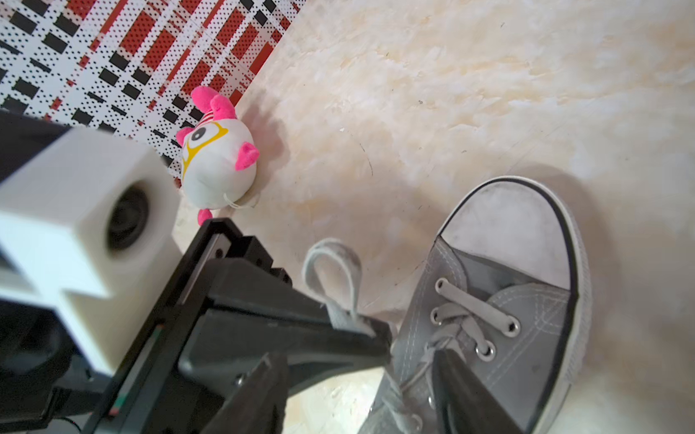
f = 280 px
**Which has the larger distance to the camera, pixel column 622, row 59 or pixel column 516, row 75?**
Pixel column 516, row 75.

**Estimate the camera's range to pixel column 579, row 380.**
Approximately 14.5 centimeters.

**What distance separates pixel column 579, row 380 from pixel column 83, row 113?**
Approximately 72.2 centimeters.

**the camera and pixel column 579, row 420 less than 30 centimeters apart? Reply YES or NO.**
YES.

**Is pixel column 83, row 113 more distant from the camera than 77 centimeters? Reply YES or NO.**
NO.

